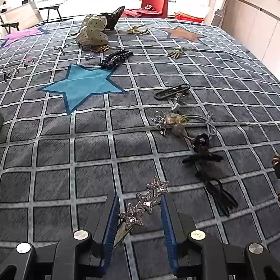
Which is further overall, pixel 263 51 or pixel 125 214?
pixel 263 51

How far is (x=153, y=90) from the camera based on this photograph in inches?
10.59

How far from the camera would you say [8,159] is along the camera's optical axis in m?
0.178

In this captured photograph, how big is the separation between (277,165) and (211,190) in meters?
0.075

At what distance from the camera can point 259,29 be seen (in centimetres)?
127.8

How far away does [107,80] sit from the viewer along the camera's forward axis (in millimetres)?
278

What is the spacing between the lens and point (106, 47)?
0.354 m

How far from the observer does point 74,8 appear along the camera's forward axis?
5.553ft

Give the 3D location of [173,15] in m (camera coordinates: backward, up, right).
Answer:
(-1.688, 1.307, 0.348)

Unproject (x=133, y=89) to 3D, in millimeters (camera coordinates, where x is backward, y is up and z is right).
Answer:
(-265, 71, -9)

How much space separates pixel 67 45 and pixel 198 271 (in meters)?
0.445

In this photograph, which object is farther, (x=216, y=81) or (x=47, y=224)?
(x=216, y=81)

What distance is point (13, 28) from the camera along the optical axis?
3.467 ft

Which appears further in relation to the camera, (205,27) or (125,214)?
(205,27)

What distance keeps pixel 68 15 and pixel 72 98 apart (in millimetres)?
2138

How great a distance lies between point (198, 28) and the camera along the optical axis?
52.3 centimetres

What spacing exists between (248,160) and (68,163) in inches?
7.98
